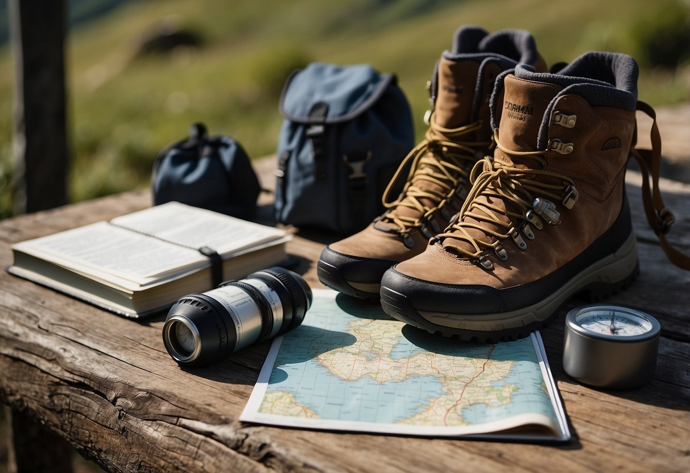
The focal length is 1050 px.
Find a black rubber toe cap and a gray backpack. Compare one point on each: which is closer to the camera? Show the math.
Black rubber toe cap: pixel (444, 295), depth ≈ 82.8 cm
Gray backpack: pixel (339, 145), depth ≈ 111.2 cm
Comparison: 82.8 < 111.2
Closer to the camera: black rubber toe cap
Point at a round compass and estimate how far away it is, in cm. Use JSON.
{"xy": [611, 346], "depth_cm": 77.3}
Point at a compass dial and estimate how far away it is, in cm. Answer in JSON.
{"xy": [613, 323], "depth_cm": 79.3}
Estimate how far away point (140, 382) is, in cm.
80.7
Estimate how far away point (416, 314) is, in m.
0.83
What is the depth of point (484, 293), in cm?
83.5
